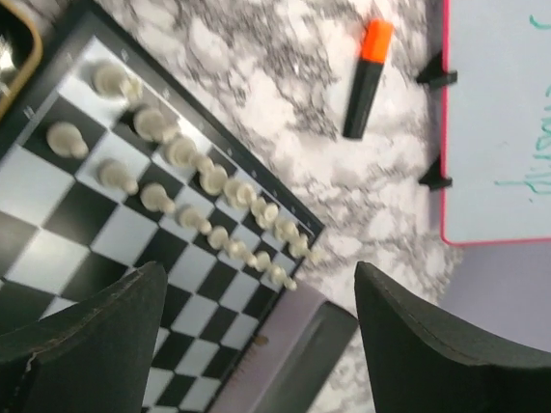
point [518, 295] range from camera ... 777 mm
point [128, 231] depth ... 256 mm
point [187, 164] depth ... 258 mm
